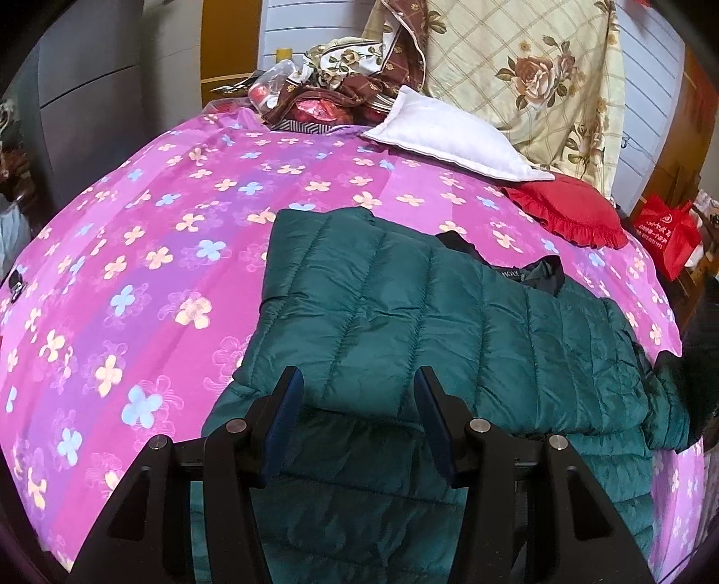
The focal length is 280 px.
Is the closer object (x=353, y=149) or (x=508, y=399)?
(x=508, y=399)

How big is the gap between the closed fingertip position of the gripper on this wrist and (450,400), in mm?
53

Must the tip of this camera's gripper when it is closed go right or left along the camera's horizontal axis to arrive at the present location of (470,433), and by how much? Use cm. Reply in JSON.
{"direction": "right", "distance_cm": 3.3}

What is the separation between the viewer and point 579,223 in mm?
418

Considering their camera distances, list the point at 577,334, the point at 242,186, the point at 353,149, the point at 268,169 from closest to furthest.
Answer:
the point at 577,334
the point at 242,186
the point at 268,169
the point at 353,149

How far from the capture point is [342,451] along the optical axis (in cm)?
14.5

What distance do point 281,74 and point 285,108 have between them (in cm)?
15.2

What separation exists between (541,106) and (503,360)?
0.893m

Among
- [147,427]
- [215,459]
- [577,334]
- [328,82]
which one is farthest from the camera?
[328,82]

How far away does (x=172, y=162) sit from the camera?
0.410 metres

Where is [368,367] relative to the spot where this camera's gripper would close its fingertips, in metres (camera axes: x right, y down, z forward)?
(0.006, 0.005, 0.033)

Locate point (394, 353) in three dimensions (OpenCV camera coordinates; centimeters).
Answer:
(2.2, 3.3, 17.0)

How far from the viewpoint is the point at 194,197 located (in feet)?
1.164

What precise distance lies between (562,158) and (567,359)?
0.823 metres

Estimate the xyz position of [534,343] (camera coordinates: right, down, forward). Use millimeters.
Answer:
(143, 34, 192)

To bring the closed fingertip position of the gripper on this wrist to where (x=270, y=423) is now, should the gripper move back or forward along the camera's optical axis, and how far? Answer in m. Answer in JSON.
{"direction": "back", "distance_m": 0.053}

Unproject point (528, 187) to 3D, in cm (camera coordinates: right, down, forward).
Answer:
(35.6, -24.1, 47.0)

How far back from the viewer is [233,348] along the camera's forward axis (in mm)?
211

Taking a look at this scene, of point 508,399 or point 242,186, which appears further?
point 242,186

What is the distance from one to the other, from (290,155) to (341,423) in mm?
500

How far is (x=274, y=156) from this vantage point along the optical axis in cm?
47.2

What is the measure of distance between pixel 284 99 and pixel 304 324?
788mm

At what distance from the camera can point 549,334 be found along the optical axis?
204 mm

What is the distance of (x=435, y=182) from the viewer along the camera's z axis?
0.469 m

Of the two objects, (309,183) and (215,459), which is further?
(309,183)

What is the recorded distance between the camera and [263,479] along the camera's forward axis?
0.061 metres

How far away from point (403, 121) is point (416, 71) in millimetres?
317
